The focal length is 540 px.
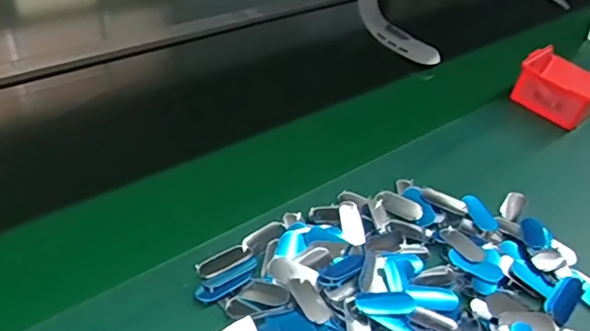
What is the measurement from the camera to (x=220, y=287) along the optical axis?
20.23 inches

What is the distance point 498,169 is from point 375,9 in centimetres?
40.7

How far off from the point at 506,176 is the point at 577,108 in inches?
6.54

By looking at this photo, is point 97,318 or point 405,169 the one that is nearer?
point 97,318

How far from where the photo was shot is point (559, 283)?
0.547 m

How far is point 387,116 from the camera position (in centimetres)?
93.3

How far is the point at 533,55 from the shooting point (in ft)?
2.702

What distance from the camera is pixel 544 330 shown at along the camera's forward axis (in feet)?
1.656

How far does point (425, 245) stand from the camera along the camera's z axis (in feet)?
1.921

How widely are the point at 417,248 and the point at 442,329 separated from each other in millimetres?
114

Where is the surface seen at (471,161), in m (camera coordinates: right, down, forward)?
(0.242, -0.005, 0.726)

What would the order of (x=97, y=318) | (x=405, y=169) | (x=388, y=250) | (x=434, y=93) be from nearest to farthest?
(x=97, y=318)
(x=388, y=250)
(x=405, y=169)
(x=434, y=93)

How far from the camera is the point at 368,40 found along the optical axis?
1.030m

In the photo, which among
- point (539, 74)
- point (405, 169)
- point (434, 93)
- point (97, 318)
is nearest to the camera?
point (97, 318)

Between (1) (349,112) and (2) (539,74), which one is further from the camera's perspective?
(1) (349,112)

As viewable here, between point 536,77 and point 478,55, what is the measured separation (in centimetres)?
10.4

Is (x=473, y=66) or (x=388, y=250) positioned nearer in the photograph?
(x=388, y=250)

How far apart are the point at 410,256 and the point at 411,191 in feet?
0.346

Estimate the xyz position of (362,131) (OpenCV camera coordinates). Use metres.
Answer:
(0.120, -0.061, 0.950)

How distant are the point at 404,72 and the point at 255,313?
622 mm

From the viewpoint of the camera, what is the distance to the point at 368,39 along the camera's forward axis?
40.58 inches

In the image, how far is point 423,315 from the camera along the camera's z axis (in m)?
0.487

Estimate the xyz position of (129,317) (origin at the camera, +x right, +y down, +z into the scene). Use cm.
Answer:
(-15.3, 14.1, 49.7)
